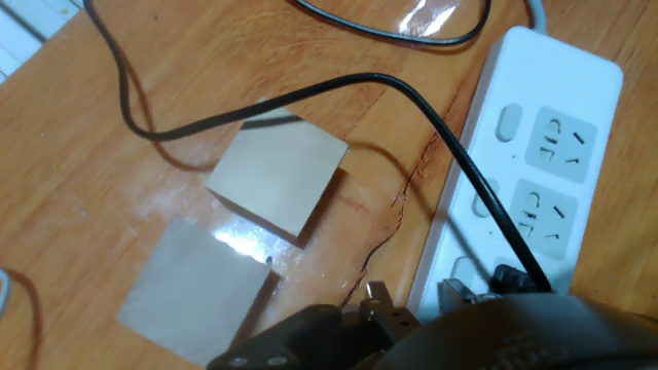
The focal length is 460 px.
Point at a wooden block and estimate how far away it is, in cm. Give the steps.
Position in the image: (278, 165)
Edge pixels: (250, 213), (303, 120)
Apparent size = sqrt((303 - 250)^2 + (213 - 120)^2) = 107 px
Actual size ≈ 5.3 cm
Depth = focal length * actual size / apparent size = 460 * 5.3 / 107 = 22.8 cm
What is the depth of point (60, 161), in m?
0.258
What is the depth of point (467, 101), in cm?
29.9
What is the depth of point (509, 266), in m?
0.230
